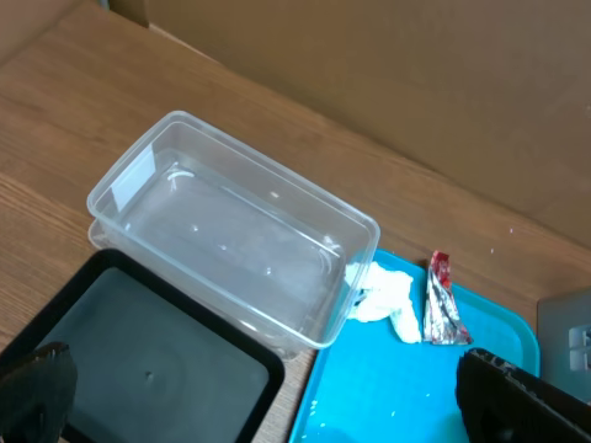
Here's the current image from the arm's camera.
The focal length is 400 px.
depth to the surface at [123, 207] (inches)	19.9
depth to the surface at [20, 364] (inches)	2.9
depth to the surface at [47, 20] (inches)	25.1
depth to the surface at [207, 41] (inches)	27.8
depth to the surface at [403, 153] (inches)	28.8
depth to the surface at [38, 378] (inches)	3.0
